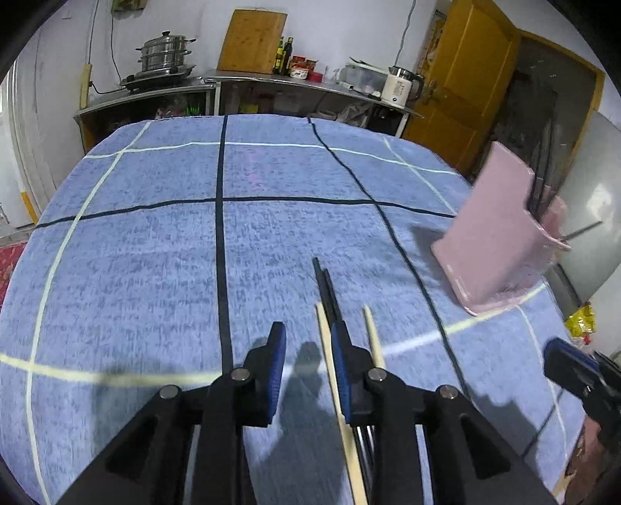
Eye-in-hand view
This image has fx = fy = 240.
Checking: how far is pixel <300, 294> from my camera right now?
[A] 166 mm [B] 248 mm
[A]
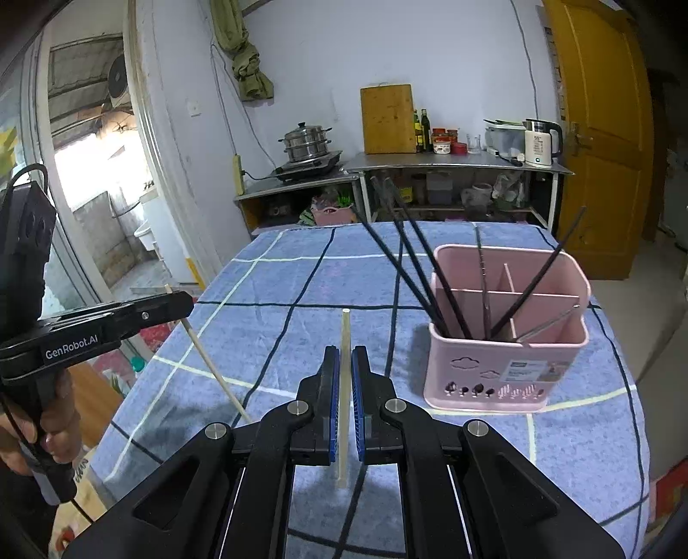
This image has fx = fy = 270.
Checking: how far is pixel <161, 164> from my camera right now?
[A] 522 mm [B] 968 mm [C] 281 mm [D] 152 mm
[B]
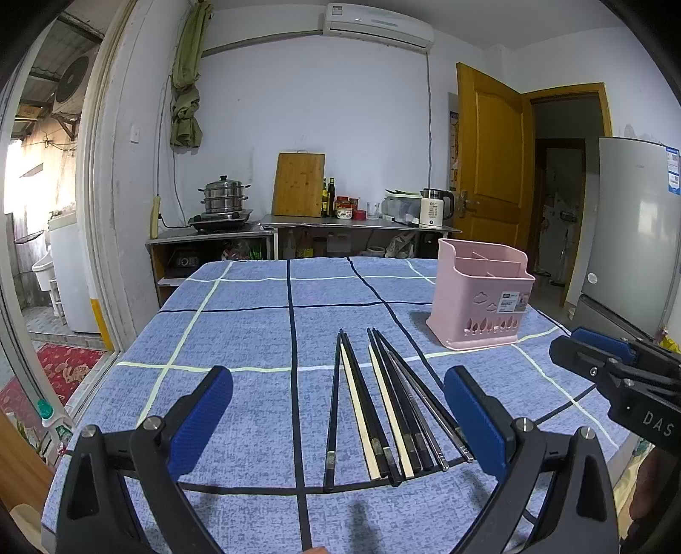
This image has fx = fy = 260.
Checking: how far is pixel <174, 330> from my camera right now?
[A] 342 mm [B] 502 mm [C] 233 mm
[A]
